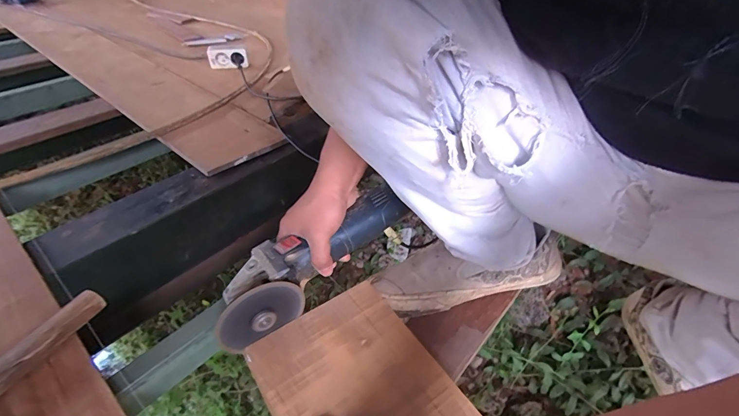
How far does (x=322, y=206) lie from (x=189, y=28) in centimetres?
118.0

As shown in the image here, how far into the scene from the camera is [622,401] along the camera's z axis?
1.153m

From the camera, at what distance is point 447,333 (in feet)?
1.533

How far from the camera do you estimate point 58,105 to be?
101.6cm

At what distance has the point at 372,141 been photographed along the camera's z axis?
0.941 feet

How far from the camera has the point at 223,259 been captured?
816 mm

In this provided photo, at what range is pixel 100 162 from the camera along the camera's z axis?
75.0cm

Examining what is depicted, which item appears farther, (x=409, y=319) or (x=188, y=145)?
(x=188, y=145)

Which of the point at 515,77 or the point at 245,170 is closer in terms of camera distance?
the point at 515,77

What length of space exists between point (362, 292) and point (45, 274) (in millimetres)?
456

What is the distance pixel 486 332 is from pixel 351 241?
20.9 cm

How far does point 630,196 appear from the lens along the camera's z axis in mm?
289

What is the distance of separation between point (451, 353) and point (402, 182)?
0.242 meters

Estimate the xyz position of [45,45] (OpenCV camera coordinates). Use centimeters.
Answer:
(-95.6, -47.8, 111.5)

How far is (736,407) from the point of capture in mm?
154

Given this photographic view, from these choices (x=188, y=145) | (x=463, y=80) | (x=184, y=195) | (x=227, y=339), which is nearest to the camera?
(x=463, y=80)

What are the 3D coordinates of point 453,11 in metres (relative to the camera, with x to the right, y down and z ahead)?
(0.051, -0.119, 0.228)

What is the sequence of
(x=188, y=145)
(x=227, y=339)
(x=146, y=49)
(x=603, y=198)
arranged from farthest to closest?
1. (x=146, y=49)
2. (x=188, y=145)
3. (x=227, y=339)
4. (x=603, y=198)

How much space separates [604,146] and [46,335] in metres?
0.593

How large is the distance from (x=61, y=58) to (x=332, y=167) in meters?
1.099

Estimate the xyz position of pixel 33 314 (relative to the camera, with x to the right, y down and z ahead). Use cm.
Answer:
(-42.6, 13.5, 46.7)

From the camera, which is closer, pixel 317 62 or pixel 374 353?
pixel 317 62

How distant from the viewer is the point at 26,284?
500mm
